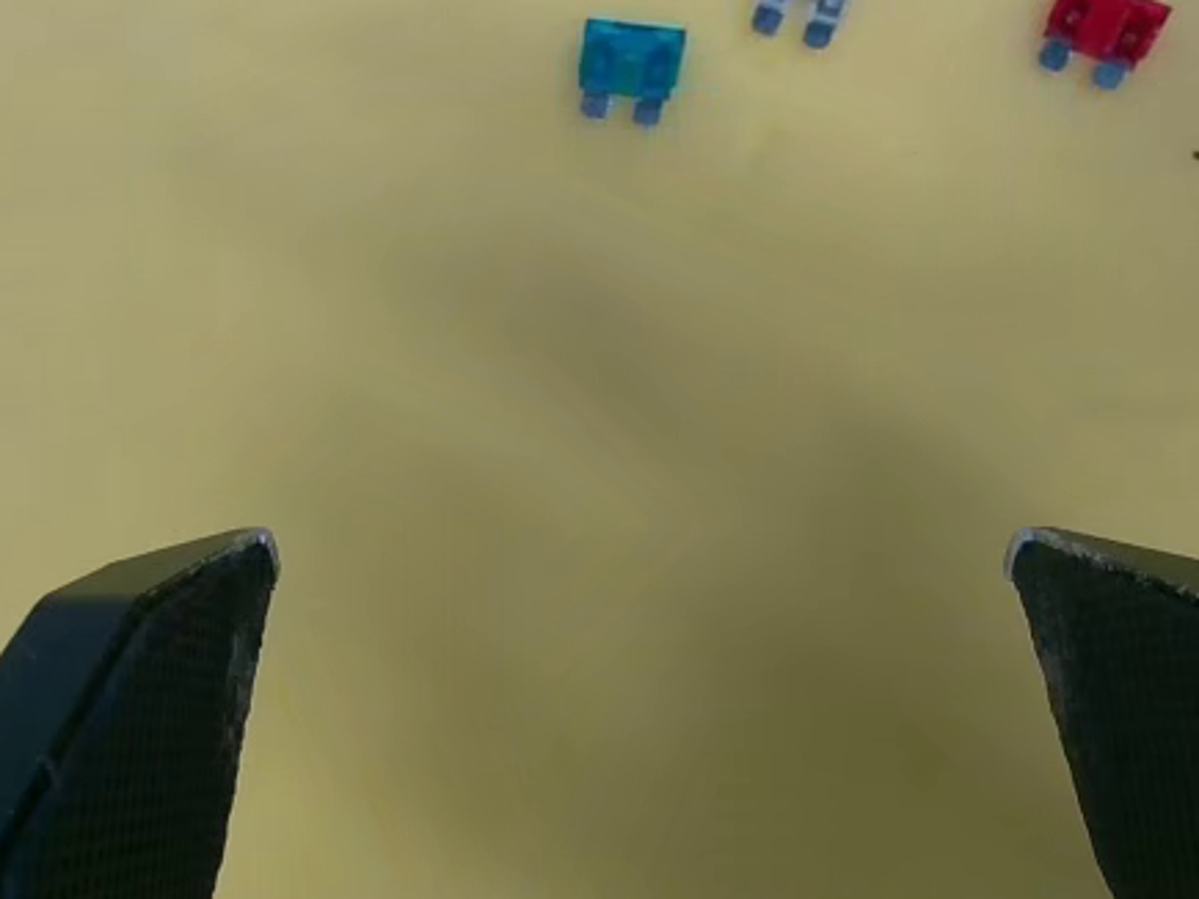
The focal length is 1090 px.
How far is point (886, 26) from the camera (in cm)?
19.5
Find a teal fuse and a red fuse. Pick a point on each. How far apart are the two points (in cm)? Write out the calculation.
Teal fuse: at (629, 64), depth ~ 19.3 cm
Red fuse: at (1106, 23), depth ~ 18.5 cm
Offset in the image plane ~ 8.2 cm
Depth offset = 19.3 - 18.5 = 0.8 cm
Straight-line distance = sqrt(offset in the image plane**2 + depth offset**2) = sqrt(8.2**2 + 0.8**2) = 8.2 cm
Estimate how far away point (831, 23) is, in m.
0.20
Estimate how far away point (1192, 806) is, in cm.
7.5
